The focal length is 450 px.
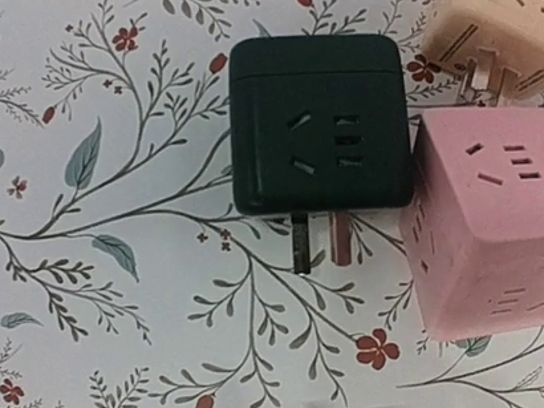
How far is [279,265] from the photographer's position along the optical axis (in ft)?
0.620

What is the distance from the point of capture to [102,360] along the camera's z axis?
189mm

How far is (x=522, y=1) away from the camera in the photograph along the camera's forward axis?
13.6cm

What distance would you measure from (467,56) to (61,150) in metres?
0.183

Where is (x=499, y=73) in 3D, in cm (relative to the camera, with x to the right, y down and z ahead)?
(9.2, -5.4, 16.3)

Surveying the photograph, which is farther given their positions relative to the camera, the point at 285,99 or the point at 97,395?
the point at 97,395

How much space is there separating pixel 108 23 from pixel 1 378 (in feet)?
0.602

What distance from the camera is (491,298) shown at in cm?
12.7

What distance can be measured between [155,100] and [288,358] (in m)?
0.127

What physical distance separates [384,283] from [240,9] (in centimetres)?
13.9

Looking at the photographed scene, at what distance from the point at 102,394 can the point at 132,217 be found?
8.4cm

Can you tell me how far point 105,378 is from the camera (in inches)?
7.41

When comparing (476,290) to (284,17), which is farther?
(284,17)

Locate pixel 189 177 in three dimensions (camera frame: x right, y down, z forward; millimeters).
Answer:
(-36, -11, 193)

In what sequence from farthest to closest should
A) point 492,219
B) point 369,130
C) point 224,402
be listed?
1. point 224,402
2. point 369,130
3. point 492,219

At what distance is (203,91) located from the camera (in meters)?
0.195

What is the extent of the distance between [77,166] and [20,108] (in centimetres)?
4.7

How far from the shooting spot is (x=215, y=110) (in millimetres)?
194

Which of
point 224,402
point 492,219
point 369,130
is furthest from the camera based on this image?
point 224,402

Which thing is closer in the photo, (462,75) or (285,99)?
(285,99)

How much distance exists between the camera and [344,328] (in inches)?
7.34

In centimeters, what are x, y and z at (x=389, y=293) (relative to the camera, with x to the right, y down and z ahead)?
(5.0, 3.8, 18.7)

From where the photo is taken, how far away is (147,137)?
19.4cm
